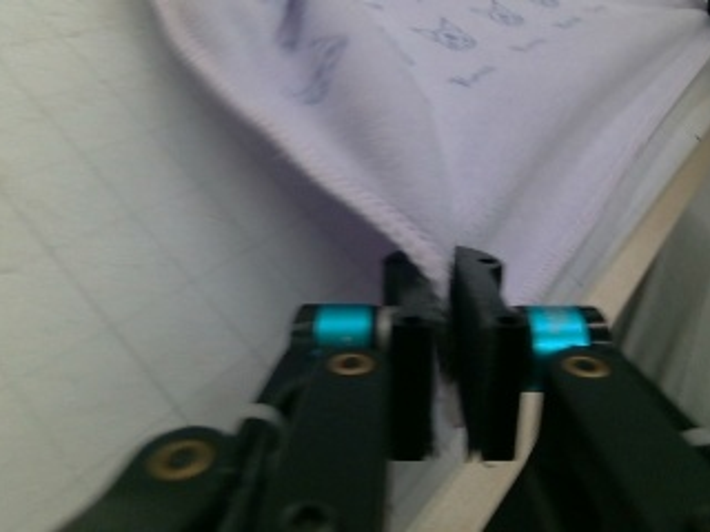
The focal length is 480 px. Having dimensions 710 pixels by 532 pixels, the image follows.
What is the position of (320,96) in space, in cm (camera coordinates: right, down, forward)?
(-1.0, -5.1, 14.5)

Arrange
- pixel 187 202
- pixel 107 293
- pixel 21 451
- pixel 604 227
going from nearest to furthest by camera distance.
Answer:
pixel 21 451 < pixel 107 293 < pixel 187 202 < pixel 604 227

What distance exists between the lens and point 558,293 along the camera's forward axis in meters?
0.156

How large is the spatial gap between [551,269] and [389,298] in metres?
0.083

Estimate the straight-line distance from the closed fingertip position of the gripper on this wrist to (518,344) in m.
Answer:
0.039

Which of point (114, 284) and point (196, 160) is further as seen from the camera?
point (196, 160)

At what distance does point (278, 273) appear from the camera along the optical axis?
13.0 cm

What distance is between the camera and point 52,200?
4.89 inches

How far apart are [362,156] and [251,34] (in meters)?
0.074

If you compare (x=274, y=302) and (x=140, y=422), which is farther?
(x=274, y=302)

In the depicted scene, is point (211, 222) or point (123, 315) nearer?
point (123, 315)

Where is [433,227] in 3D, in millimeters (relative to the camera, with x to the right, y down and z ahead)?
(18, -9, 110)

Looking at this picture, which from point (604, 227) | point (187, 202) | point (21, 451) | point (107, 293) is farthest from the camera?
point (604, 227)

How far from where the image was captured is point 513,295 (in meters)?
0.140

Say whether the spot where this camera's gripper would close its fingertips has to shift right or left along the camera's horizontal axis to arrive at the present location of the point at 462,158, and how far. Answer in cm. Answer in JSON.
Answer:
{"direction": "right", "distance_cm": 2.0}

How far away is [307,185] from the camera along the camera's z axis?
144mm

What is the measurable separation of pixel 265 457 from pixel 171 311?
64 mm

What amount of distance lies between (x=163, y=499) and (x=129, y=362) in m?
0.063

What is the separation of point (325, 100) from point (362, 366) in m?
0.097

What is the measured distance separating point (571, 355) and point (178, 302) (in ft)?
0.289

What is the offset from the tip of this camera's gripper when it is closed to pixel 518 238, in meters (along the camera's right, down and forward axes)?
(0.037, -0.017, 0.046)

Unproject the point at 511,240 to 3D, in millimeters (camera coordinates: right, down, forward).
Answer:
(52, -9, 157)

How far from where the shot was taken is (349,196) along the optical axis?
0.112 m

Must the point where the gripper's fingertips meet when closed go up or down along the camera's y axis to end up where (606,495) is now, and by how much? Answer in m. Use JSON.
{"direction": "down", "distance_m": 0.018}

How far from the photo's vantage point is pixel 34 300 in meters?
0.110

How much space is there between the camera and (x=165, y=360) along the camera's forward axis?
110mm

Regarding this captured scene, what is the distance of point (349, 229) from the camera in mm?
136
